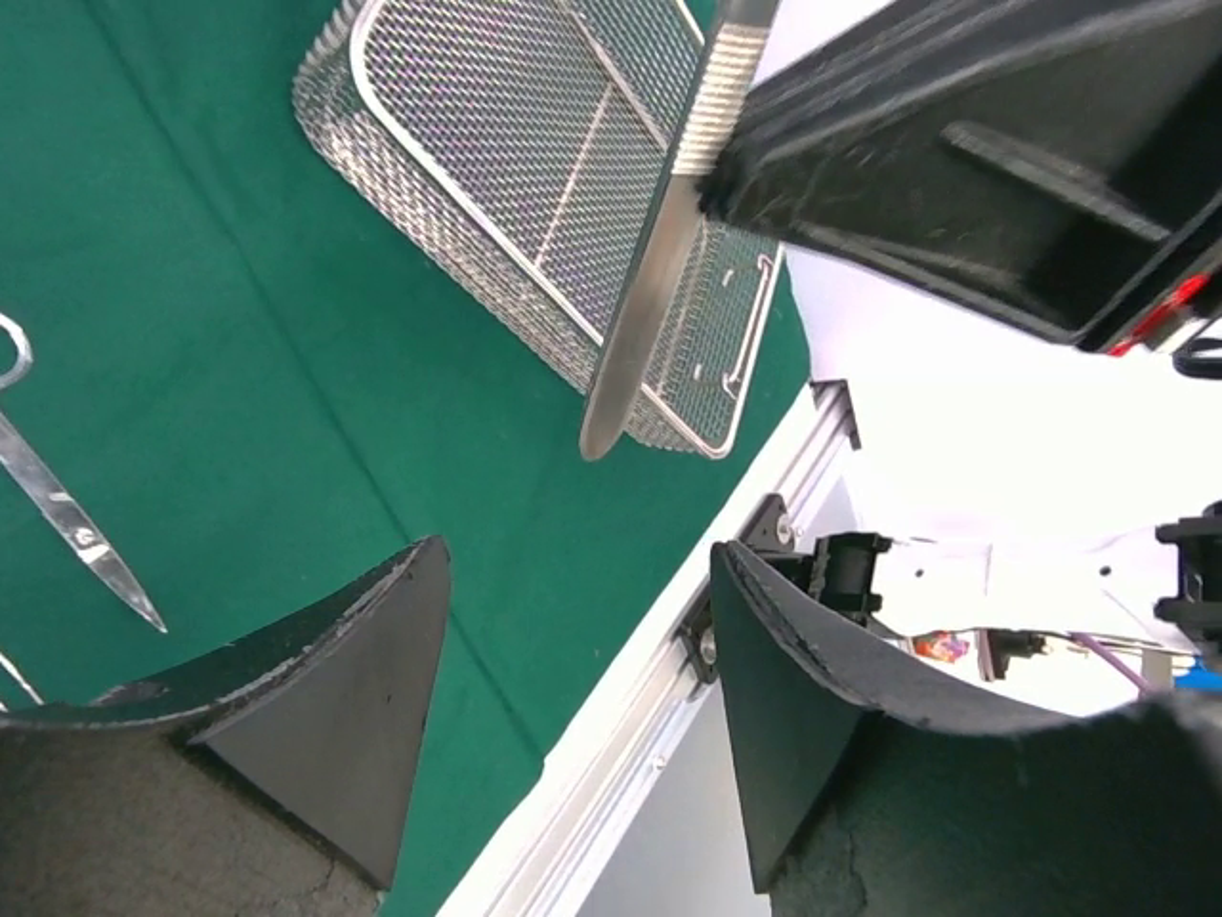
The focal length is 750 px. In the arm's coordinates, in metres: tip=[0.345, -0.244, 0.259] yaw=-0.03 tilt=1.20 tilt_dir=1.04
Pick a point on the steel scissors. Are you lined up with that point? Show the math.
Steel scissors: at (62, 511)
Spot straight below the gripper: (140, 533)
Gap right in the picture ~ -0.027 m
Gap up in the picture ~ 0.009 m
Picture right, in the arm's axes = (cos(yaw), sin(yaw)) = (cos(-0.03), sin(-0.03)) = (1.000, -0.030)
Picture up, in the arm's axes = (-sin(yaw), cos(yaw)) = (0.030, 1.000)
Move = gap right * picture right + gap up * picture up = -0.027 * (1.000, -0.030) + 0.009 * (0.030, 1.000) = (-0.027, 0.010) m
Target = tip + move = (0.345, -0.244) + (-0.027, 0.010) = (0.318, -0.234) m
Length of the move = sqrt((-0.027)**2 + 0.010**2) = 0.029 m
Lined up (within 0.02 m)? 0.029 >= 0.02, so no
